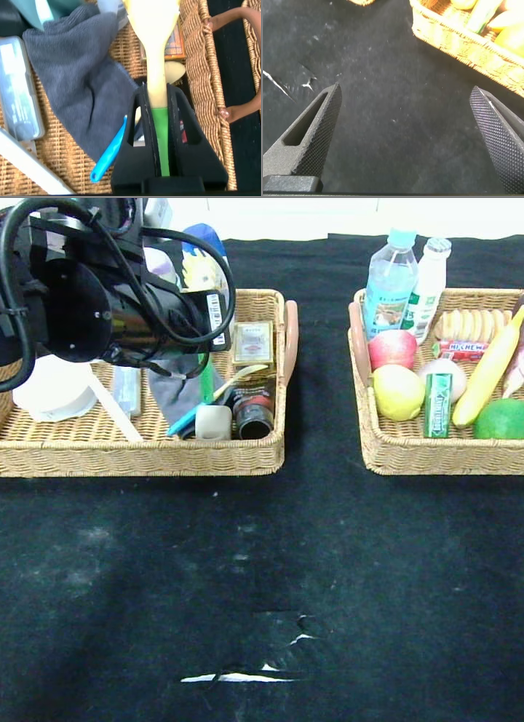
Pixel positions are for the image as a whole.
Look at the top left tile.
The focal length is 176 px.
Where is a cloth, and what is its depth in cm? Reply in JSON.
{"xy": [74, 82], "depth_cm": 17.0}
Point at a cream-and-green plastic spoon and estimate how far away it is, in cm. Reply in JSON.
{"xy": [156, 65], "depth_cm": 10.9}
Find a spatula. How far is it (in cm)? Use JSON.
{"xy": [153, 32], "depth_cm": 10.3}
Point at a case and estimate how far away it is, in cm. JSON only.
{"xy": [18, 86], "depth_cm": 20.3}
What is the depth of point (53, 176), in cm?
18.7
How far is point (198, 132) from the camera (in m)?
0.089
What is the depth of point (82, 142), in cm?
19.6
